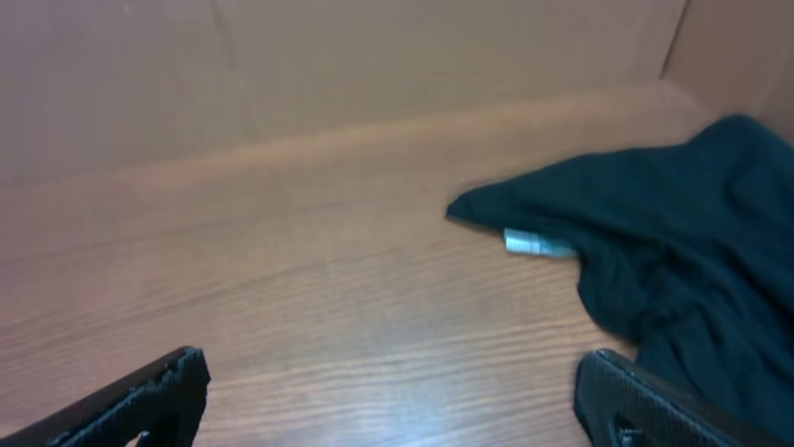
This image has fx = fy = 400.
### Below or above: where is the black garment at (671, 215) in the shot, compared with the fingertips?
above

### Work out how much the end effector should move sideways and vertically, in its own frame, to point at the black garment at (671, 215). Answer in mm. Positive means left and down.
[-292, 98]

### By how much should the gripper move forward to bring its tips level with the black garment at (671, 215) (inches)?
12.5

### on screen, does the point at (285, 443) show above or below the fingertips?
below

